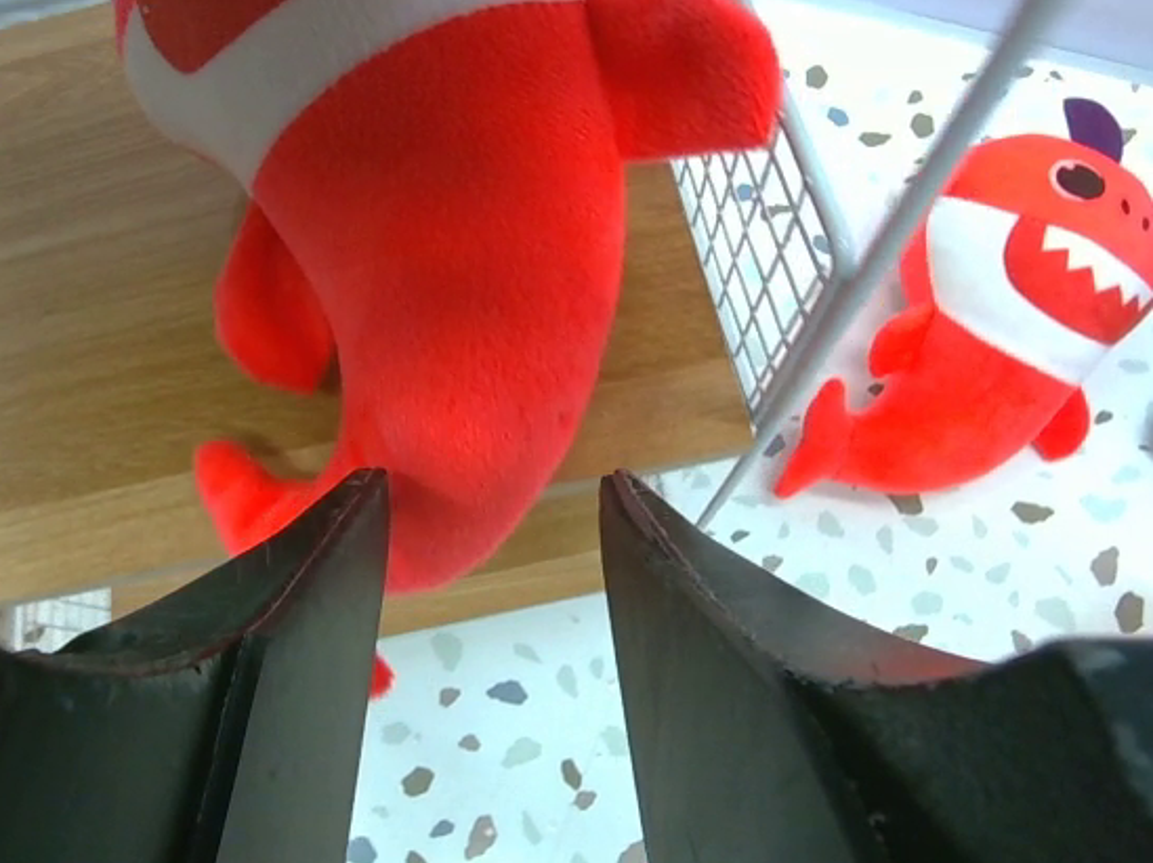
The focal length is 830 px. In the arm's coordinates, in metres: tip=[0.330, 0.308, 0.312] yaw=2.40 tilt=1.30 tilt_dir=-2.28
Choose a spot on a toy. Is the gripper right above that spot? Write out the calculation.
Toy: at (1030, 263)
Where the gripper would land: (489, 485)
Error right in the image ≈ 0.218 m
Error up in the image ≈ 0.157 m
Image right, in the arm's axes = (cos(yaw), sin(yaw)) = (cos(2.40), sin(2.40)) = (-0.737, 0.675)
Image up, in the arm's axes = (-sin(yaw), cos(yaw)) = (-0.675, -0.737)
Move = error right × image right + error up × image up = 0.218 × (-0.737, 0.675) + 0.157 × (-0.675, -0.737) = (-0.267, 0.031) m
New position = tip + move = (0.330, 0.308) + (-0.267, 0.031) = (0.063, 0.339) m
Length of the move = √((-0.267)² + 0.031²) = 0.269 m
Lined up (within 0.02 m)? 0.269 ≥ 0.02, so no
